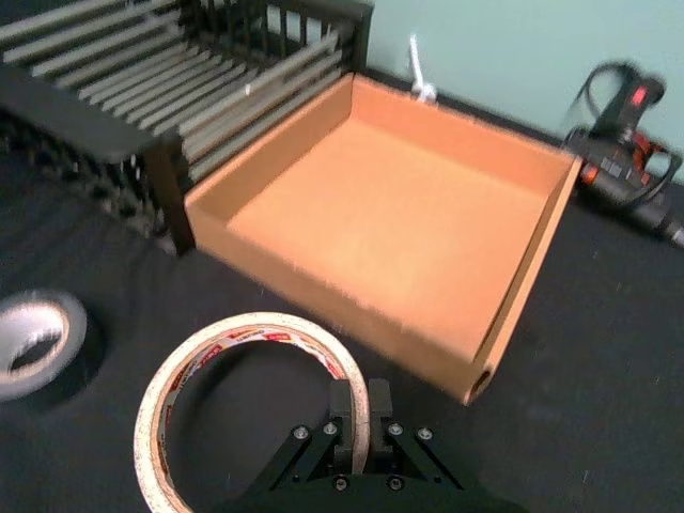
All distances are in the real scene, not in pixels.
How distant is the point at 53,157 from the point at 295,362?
238 mm

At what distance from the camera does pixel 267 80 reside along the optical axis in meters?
0.277

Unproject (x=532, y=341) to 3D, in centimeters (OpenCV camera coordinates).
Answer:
(11.2, 4.7, 25.0)

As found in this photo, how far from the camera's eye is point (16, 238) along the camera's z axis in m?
0.280

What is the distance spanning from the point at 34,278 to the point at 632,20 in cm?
45.8

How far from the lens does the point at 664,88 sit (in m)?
0.321

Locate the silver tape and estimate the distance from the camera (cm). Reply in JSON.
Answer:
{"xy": [37, 342], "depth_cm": 23.2}

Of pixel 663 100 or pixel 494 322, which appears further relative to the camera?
pixel 663 100

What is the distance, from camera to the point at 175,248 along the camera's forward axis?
0.267 meters

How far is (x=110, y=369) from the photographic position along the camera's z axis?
0.739 feet

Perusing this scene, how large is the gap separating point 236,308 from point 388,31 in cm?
34.1

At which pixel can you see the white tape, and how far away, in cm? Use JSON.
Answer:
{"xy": [250, 327], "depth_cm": 18.9}

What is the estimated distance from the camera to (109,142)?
20.9 centimetres

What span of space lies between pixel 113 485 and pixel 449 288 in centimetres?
20.9

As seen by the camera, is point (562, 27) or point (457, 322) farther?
point (562, 27)

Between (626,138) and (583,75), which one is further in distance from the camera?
(583,75)

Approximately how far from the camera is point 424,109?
342mm

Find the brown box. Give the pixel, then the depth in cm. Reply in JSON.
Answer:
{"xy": [524, 288], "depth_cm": 22.6}

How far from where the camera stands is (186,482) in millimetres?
193

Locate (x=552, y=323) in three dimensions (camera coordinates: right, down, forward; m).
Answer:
(0.128, 0.037, 0.259)
